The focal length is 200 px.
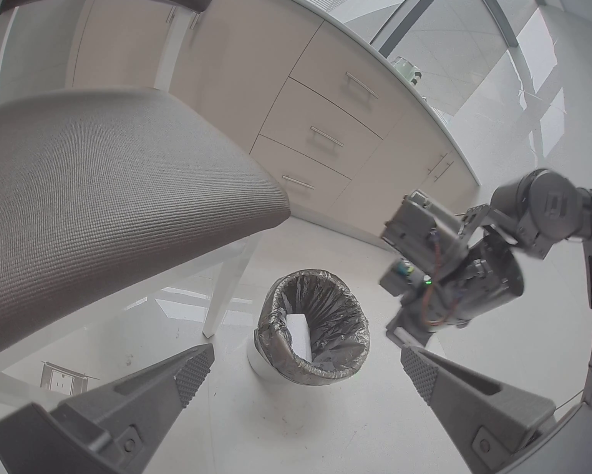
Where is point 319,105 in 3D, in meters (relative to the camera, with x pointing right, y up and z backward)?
(0.078, 0.462, -0.629)

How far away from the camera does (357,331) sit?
0.392 metres

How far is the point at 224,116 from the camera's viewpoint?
0.613 metres

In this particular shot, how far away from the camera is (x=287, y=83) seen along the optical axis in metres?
0.565

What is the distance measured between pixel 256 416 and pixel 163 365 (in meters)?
0.479

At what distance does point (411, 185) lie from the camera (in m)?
0.924

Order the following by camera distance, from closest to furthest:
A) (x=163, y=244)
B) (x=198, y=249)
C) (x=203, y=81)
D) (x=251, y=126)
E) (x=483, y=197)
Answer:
1. (x=163, y=244)
2. (x=198, y=249)
3. (x=203, y=81)
4. (x=251, y=126)
5. (x=483, y=197)

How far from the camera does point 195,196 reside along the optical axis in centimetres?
12.5

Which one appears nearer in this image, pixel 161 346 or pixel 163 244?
pixel 163 244

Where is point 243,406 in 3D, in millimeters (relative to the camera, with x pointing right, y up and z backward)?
(-129, -395, -366)

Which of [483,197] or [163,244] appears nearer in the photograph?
[163,244]

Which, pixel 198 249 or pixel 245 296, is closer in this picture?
pixel 198 249

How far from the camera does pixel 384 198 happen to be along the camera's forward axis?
97.1 centimetres

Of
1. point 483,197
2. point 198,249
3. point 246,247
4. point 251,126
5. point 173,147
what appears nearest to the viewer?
point 198,249

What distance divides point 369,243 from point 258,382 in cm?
112.8

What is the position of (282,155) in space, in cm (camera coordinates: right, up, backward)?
(-5.2, 31.9, -75.4)

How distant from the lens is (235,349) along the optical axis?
1.528 ft

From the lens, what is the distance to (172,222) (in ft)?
0.350

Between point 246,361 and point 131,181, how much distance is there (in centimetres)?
50.3

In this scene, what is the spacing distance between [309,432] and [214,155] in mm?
619

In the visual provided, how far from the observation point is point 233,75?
1.718ft

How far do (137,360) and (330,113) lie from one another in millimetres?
920

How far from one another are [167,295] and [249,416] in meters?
0.371
